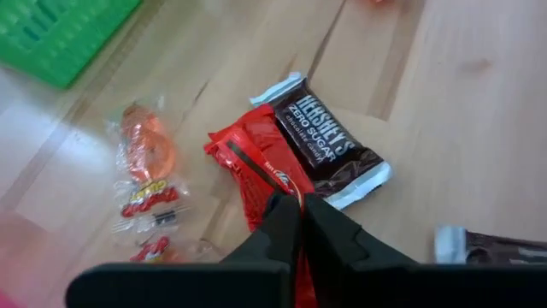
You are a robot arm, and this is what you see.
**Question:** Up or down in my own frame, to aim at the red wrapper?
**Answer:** up

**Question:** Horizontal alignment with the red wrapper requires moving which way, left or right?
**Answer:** left

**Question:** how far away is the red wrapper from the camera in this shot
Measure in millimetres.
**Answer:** 125

